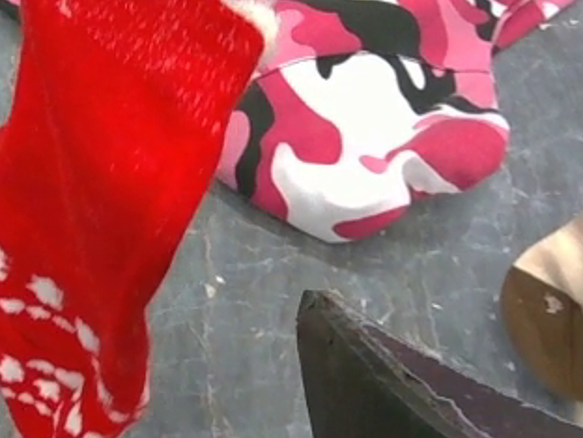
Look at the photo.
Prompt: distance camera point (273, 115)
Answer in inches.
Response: 15.5in

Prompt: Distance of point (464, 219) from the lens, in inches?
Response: 18.3in

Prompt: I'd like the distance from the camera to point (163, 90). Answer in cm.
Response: 12.3cm

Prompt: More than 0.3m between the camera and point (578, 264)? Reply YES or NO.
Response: YES

